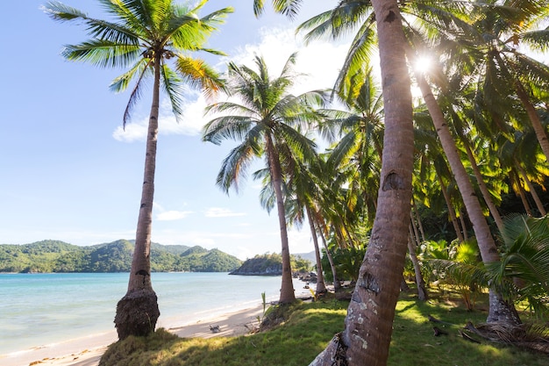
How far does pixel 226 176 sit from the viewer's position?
43.4 feet

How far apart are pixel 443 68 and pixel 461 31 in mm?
2758

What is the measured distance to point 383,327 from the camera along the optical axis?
2.06 m

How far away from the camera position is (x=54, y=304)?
27516 mm

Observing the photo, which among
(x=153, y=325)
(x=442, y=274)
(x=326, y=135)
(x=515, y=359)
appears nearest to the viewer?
(x=515, y=359)

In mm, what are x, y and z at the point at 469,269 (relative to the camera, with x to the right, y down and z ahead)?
(4402, 1939, 5953)

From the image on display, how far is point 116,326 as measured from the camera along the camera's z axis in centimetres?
661

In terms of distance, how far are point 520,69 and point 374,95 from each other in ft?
18.7

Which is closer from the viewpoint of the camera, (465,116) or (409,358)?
(409,358)

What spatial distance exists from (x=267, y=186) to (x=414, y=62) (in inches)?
605

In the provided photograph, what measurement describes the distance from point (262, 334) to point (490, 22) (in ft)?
42.0

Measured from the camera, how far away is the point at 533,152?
546 inches

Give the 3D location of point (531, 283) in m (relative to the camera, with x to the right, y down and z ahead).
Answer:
(4.00, 1.57, 4.11)

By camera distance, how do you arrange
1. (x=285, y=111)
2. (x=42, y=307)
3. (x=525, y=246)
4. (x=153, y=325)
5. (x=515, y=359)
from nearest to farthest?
(x=525, y=246) → (x=515, y=359) → (x=153, y=325) → (x=285, y=111) → (x=42, y=307)

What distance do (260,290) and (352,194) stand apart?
978 inches

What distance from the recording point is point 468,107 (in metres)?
12.8

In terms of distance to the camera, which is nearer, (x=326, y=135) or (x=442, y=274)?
(x=442, y=274)

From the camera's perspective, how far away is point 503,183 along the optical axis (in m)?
23.5

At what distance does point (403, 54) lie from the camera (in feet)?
9.86

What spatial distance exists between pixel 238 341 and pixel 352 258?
42.6 ft

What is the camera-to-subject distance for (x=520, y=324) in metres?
5.80

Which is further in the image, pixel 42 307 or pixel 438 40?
pixel 42 307

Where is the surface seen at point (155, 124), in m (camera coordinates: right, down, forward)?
(-3.95, -1.95, 8.77)
